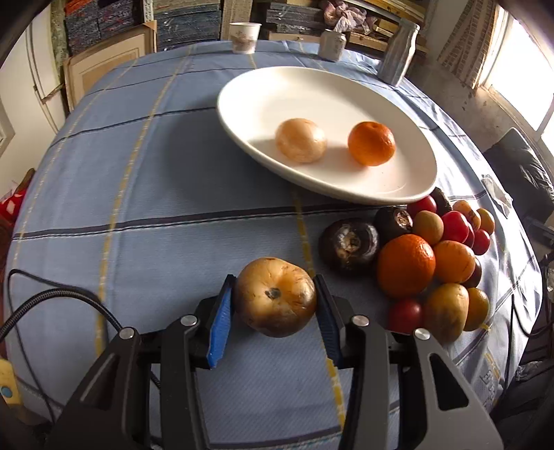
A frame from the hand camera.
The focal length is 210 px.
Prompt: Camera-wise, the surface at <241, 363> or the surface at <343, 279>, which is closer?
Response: The surface at <241, 363>

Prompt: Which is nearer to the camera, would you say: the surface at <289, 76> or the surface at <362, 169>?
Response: The surface at <362, 169>

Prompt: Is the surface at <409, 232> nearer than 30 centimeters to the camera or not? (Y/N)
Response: Y

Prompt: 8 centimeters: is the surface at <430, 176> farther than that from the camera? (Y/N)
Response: Y

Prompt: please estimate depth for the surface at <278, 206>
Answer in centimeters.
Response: 16.9 centimeters

